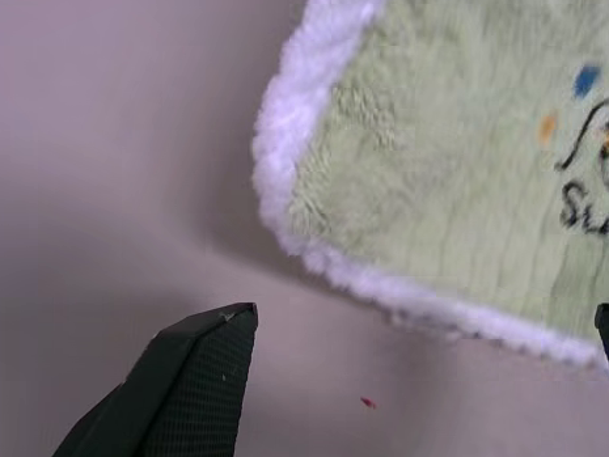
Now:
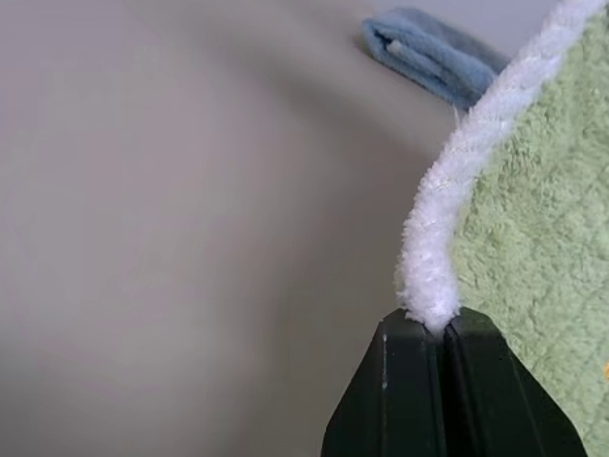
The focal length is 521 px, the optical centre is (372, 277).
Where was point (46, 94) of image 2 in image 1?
out of view
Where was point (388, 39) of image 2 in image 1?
out of view
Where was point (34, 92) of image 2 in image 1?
out of view
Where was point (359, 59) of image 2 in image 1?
out of view
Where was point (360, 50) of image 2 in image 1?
out of view
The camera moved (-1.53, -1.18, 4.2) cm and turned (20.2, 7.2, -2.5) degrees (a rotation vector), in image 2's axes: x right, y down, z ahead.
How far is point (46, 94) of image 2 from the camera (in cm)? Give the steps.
Same point in image 1: out of view, so can't triangulate
Estimated depth ≈ 17.8 cm
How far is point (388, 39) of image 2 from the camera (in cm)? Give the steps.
Same point in image 1: out of view, so can't triangulate
Estimated depth ≈ 42.2 cm
